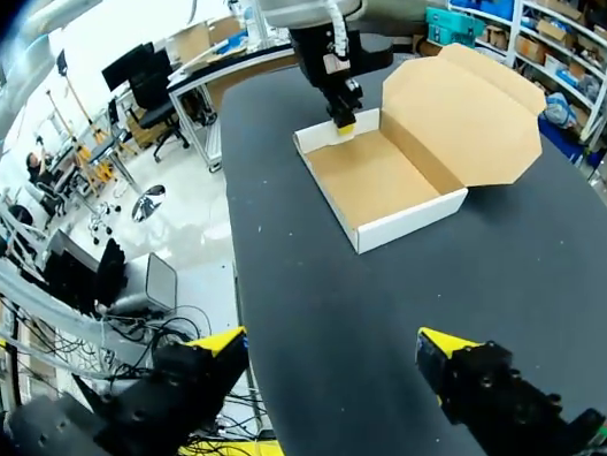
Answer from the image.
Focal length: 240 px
Tell me how far into the scene pixel (204, 288) sits, measured from the camera. (Unit: cm) Reply in plain English.
Answer:
That's 101.2 cm.
Depth to pixel (253, 369), please. (Unit: cm) Reply in plain English.
Answer:
Estimated at 20.0 cm.
Which is the closer of the two, pixel (419, 249) or the box @ (377, 181)? Reply in plain English.
Answer:
The closer one is pixel (419, 249).
Work out how far pixel (294, 190) is from the camera's viewpoint. (Unit: cm) Reply in plain English.
Answer:
Its depth is about 31.9 cm.
how far between pixel (204, 288) and the box @ (377, 181)
(Unit: cm) Reply in plain English.
Answer:
It's about 95.9 cm.
